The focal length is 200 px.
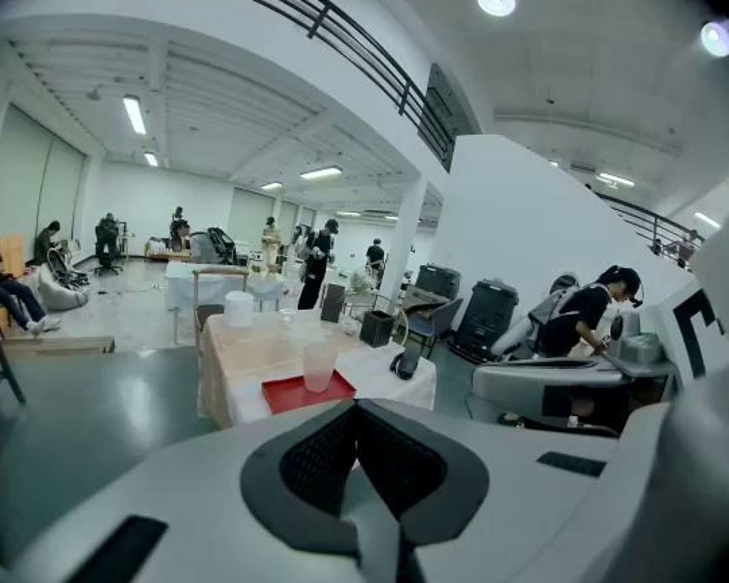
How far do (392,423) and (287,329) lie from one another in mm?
707

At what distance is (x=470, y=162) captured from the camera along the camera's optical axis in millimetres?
3148

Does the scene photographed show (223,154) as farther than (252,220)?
No

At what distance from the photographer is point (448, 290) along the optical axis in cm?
271.6

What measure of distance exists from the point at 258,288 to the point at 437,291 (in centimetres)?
231.8

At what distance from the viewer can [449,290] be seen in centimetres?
272.3

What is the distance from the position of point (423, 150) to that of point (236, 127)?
9.372 feet

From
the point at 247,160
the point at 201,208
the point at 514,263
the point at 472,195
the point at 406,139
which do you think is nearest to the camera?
the point at 406,139

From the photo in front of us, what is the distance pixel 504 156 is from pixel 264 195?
5357 mm

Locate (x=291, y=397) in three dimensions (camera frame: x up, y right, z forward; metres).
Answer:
(-0.229, -0.155, 0.388)

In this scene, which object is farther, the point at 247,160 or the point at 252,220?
the point at 252,220

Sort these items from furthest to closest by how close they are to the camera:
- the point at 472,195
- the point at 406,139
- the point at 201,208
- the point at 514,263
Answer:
the point at 201,208, the point at 472,195, the point at 514,263, the point at 406,139

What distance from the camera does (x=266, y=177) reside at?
4446mm

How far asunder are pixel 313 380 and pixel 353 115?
2.418 metres

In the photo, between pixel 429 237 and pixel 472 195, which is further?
pixel 429 237

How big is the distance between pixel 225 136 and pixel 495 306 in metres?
4.817

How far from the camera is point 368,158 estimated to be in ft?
10.513

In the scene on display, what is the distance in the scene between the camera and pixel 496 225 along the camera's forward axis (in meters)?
2.856

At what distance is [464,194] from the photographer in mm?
3217

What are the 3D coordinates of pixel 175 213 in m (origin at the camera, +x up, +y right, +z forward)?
(1.885, -4.326, 3.487)

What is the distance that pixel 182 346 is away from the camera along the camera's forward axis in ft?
4.866

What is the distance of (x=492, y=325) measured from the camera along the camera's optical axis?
2.316 m

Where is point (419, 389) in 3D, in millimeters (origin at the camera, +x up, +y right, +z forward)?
(-303, 173, 579)
